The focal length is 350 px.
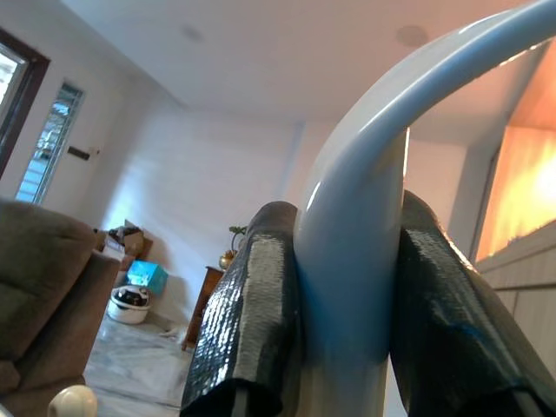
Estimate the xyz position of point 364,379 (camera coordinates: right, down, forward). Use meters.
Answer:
(0.019, 0.039, 0.075)

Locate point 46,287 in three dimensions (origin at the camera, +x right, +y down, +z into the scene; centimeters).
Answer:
(-56.0, 21.3, 84.8)

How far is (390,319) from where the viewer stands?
71mm

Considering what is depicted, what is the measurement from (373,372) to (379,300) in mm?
18

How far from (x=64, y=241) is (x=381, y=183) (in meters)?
0.981

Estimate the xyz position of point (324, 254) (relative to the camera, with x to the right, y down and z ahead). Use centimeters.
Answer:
(0.9, 1.0, 6.6)

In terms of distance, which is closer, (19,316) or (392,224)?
(392,224)

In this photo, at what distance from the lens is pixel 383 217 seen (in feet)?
0.210

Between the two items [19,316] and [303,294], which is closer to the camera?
[303,294]

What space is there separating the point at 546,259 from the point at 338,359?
38.87 inches

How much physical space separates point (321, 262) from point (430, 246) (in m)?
0.020

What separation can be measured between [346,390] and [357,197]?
0.044 metres

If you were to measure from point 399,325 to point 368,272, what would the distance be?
0.011 meters

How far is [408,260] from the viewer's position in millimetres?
64

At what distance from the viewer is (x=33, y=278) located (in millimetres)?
838

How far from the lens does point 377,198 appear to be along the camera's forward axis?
0.063 meters

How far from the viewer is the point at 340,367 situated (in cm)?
7.4

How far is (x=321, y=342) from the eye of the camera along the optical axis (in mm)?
72

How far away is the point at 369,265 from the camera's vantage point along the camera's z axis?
0.066 metres

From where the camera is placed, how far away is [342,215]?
0.206 feet
